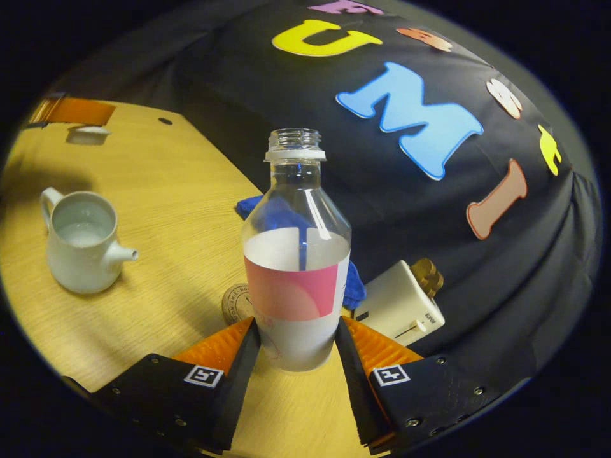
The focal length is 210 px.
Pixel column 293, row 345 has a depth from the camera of 11.0 cm.
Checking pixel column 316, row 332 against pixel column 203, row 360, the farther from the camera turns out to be pixel column 316, row 332.
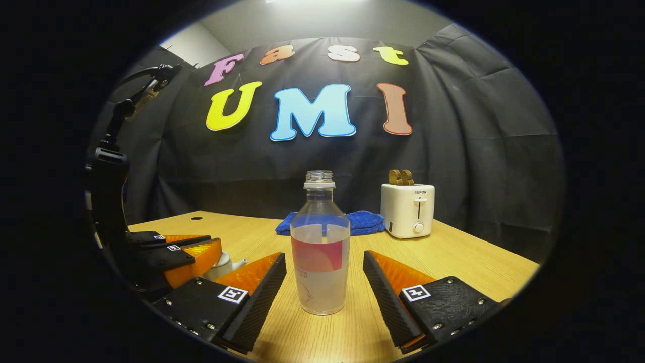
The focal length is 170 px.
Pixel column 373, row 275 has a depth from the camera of 10.7 cm.
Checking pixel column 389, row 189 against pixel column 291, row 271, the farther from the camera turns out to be pixel column 389, row 189.
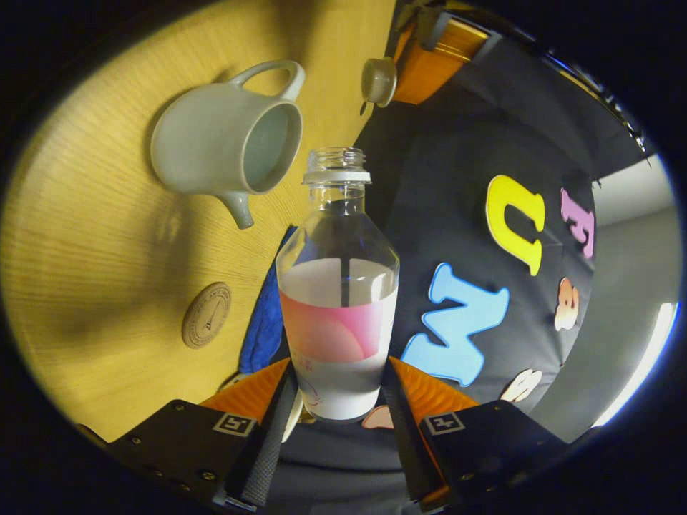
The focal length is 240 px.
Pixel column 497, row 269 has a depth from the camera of 61.0 cm.
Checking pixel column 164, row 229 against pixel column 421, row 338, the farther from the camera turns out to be pixel column 421, row 338.
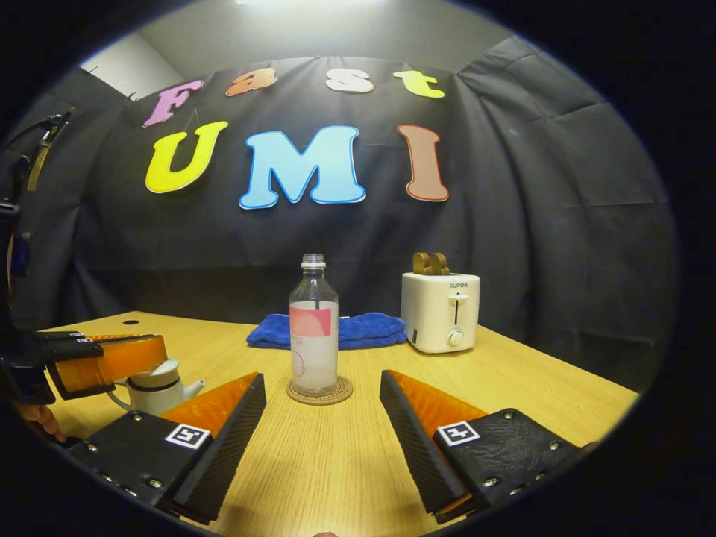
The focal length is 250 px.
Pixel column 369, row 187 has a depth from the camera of 64.6 cm.
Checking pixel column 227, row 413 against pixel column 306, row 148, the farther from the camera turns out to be pixel column 306, row 148.
